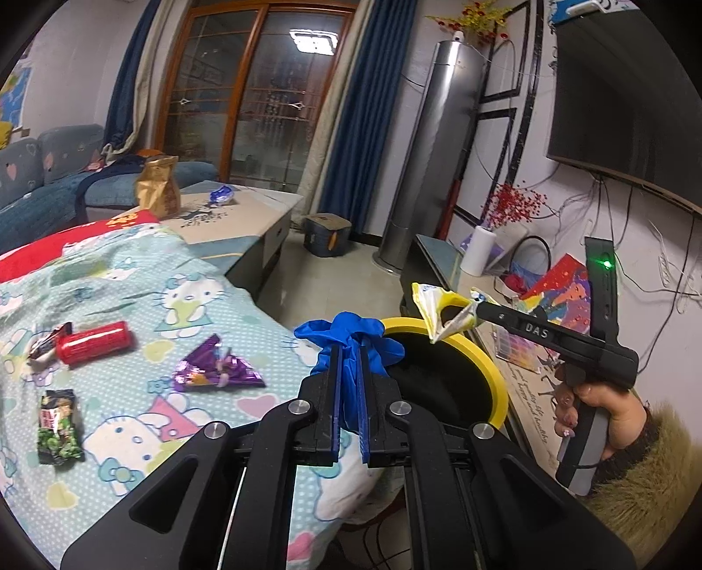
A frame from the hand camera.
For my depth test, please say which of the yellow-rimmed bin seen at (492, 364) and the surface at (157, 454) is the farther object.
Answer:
the yellow-rimmed bin seen at (492, 364)
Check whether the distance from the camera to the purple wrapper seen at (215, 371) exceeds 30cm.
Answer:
no
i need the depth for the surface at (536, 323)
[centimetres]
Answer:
17.4cm
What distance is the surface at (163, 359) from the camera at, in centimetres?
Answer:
21.3cm
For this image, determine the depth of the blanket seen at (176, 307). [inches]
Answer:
11.0in
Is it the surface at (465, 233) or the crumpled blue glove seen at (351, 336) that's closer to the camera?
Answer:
the crumpled blue glove seen at (351, 336)
